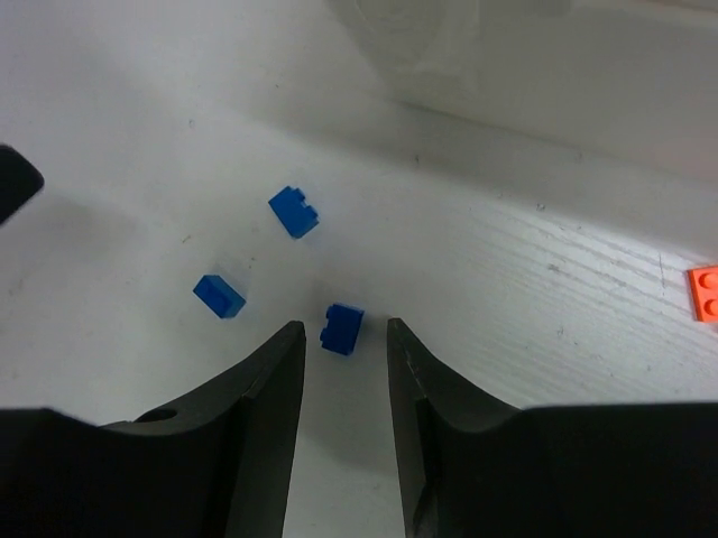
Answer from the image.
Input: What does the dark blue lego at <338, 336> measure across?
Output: 1.1 centimetres
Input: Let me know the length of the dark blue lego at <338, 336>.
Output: 1.6 centimetres
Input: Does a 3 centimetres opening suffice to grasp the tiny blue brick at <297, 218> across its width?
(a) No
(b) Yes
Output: (b)
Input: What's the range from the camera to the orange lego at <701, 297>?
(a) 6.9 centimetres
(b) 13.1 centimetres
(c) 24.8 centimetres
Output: (b)
